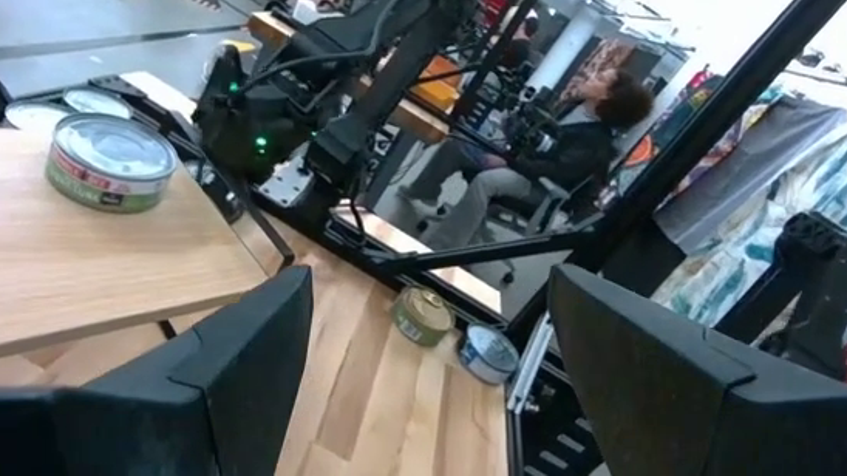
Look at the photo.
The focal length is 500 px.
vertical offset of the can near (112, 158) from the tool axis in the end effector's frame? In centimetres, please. Down: 3.5 centimeters
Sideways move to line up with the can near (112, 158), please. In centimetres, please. Left: 20.8 centimeters
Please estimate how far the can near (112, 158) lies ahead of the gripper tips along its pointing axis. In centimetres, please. 24.3 centimeters
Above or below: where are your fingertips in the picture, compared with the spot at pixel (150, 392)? Above
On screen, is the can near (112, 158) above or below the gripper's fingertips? Above
